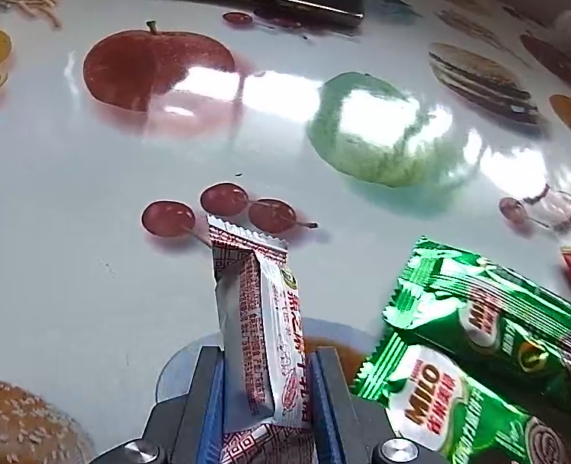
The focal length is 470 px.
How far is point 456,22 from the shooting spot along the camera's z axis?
37.2 cm

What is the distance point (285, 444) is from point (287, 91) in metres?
0.190

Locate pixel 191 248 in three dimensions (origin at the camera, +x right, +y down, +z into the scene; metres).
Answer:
(-0.035, 0.006, 0.175)

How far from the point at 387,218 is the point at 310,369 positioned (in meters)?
0.109

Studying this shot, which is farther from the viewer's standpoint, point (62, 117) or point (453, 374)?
point (62, 117)

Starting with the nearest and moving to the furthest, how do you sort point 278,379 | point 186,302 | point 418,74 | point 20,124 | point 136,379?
1. point 278,379
2. point 136,379
3. point 186,302
4. point 20,124
5. point 418,74

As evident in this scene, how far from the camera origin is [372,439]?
0.085 m

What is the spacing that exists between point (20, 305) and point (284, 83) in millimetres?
176

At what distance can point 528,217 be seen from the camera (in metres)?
0.232

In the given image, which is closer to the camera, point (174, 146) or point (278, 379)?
point (278, 379)

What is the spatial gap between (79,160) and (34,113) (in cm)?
4.3

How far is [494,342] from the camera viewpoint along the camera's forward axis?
160 millimetres

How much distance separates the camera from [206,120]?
0.218 metres

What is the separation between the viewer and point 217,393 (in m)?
0.100

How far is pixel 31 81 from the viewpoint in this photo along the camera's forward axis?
0.694ft

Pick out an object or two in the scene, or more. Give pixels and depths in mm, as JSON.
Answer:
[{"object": "white-and-red wrapped snack bar", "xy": [263, 342], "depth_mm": 112}]

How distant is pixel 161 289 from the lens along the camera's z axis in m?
0.162

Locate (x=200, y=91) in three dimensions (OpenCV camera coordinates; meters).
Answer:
(-0.043, -0.073, 0.231)
